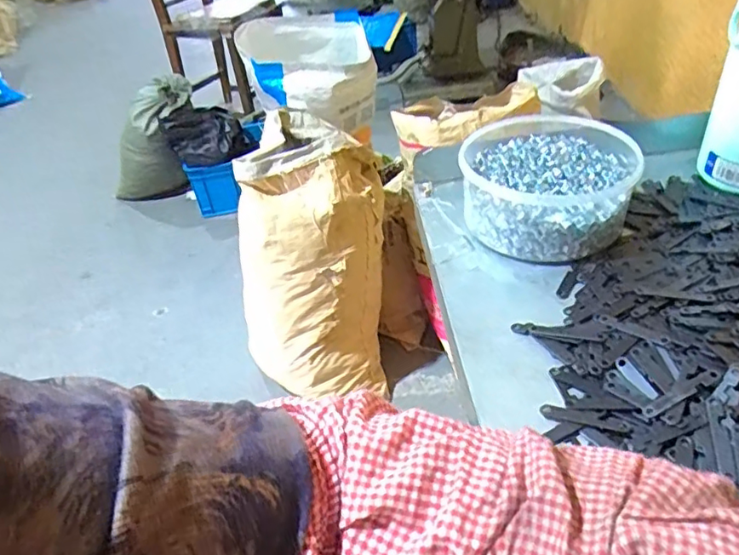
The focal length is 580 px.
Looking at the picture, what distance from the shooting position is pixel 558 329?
0.421 metres

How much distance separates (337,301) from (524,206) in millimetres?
837

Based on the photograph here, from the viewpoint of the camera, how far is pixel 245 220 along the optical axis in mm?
1255

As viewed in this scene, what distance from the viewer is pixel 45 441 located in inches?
7.54

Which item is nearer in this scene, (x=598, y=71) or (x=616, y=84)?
(x=598, y=71)

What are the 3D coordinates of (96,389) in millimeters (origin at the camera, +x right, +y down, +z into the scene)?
(-109, 45, 233)

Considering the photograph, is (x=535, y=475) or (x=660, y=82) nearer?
(x=535, y=475)

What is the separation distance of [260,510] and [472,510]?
88mm

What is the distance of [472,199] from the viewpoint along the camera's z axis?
1.665 ft

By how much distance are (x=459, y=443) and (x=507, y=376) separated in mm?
139

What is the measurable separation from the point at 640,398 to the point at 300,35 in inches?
61.11

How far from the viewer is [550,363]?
0.402 m

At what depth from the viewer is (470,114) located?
1250 millimetres

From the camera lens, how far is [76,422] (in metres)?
0.205

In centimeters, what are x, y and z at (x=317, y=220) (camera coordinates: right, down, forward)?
(-10.8, -11.9, 120.6)

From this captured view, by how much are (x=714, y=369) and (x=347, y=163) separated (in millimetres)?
1001

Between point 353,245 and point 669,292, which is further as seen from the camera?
point 353,245

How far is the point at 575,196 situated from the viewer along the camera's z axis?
483 mm

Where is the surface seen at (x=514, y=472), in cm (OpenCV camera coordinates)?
(6.4, 8.5, 25.6)

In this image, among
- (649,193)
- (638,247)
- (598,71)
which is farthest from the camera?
(598,71)

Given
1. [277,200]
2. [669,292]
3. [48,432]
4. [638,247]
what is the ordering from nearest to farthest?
1. [48,432]
2. [669,292]
3. [638,247]
4. [277,200]

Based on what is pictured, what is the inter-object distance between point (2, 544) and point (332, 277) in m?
1.097

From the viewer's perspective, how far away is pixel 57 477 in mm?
187
